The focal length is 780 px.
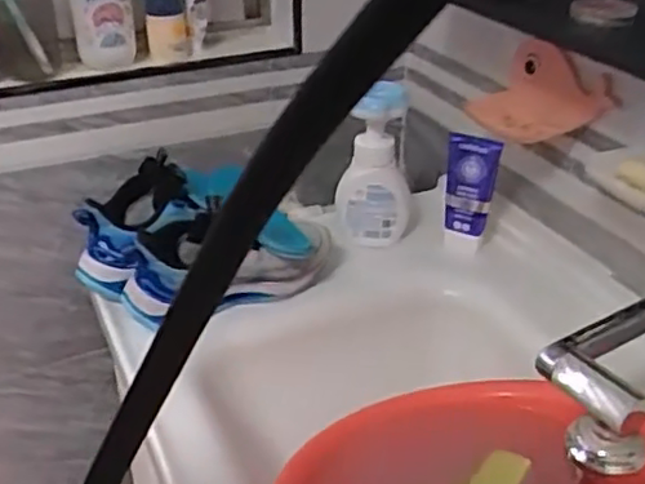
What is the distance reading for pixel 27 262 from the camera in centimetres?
103.3

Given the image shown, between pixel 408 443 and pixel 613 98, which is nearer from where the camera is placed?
pixel 408 443

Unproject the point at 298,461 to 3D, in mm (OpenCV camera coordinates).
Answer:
(-20, 183, 650)

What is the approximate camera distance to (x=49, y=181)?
1.000 metres

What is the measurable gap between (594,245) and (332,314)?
0.304m

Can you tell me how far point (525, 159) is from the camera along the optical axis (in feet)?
3.086

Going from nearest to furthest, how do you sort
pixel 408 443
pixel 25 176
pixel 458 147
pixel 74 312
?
pixel 408 443 < pixel 458 147 < pixel 25 176 < pixel 74 312

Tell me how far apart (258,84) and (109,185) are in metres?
0.249

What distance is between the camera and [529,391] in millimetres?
754

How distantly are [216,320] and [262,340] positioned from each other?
0.052m

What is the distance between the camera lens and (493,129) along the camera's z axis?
2.881 ft

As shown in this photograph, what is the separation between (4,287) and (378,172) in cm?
52.5

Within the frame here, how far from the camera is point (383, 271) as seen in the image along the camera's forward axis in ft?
3.039

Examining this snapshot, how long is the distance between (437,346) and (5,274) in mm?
582

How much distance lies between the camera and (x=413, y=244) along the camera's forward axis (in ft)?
3.114

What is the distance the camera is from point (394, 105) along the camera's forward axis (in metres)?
0.889

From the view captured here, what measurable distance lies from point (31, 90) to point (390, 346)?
1.766ft

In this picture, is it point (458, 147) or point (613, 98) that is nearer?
point (613, 98)

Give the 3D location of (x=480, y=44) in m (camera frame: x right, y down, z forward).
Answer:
(0.212, -0.265, 1.052)

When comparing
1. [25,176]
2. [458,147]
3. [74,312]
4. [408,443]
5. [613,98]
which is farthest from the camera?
[74,312]

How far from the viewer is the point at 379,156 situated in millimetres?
902

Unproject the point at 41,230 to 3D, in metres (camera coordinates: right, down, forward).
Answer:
(-0.372, -0.015, 1.025)
